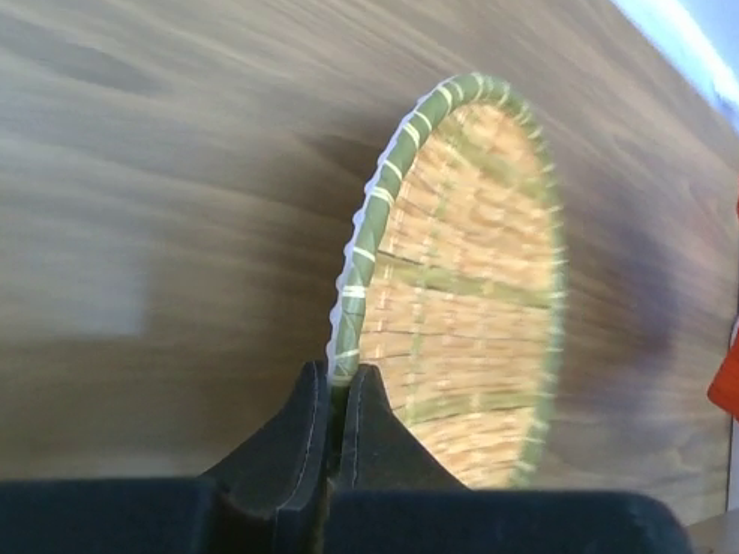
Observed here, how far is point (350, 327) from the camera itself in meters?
0.129

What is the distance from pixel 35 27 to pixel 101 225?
51mm

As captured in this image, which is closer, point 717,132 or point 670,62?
point 670,62

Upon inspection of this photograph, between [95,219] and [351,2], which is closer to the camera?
[95,219]

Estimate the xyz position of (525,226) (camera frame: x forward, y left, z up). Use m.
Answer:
(0.240, -0.063, 0.020)

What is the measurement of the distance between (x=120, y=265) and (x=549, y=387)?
186mm

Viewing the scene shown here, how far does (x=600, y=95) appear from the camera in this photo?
1.046 ft

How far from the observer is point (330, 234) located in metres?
0.206

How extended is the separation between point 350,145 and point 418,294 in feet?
0.192

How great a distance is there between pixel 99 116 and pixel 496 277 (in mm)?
150

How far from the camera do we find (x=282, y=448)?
9.0 centimetres

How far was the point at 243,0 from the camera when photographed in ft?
0.608

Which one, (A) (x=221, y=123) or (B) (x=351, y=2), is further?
(B) (x=351, y=2)

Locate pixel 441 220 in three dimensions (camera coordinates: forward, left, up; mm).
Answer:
(204, -25, 19)

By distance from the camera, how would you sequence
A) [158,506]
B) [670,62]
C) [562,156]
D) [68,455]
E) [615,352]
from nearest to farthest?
[158,506] → [68,455] → [562,156] → [615,352] → [670,62]

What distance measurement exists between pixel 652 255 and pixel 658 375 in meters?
0.076

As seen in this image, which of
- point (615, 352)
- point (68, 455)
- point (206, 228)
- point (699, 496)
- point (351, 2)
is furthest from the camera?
point (699, 496)

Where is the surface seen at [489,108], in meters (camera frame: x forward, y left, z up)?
(0.197, -0.040, 0.056)

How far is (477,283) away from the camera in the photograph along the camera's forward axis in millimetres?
225

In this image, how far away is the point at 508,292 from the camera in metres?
0.239

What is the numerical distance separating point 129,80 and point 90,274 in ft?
0.179

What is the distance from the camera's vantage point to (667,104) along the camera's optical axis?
0.371m

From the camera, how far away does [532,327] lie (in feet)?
0.823
